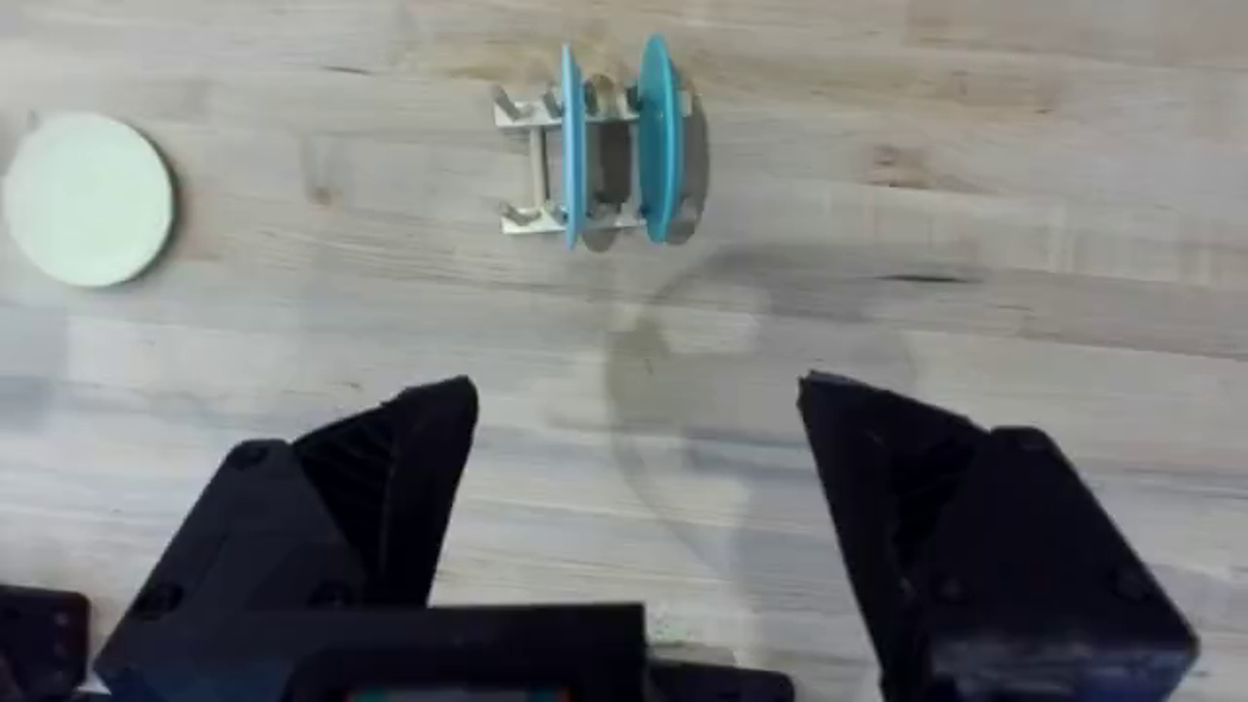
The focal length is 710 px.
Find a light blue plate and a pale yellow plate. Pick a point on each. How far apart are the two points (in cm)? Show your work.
Light blue plate: at (574, 88), depth ≈ 36.8 cm
Pale yellow plate: at (88, 188), depth ≈ 48.4 cm
Difference in the image plane ≈ 34.1 cm
Depth difference = 48.4 − 36.8 = 11.6 cm
Straight-line distance = √(difference in the image plane² + depth difference²) = √(34.1² + 11.6²) = 36.0 cm
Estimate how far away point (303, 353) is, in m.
0.488
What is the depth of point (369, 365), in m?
0.487
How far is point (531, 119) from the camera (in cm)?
45.9
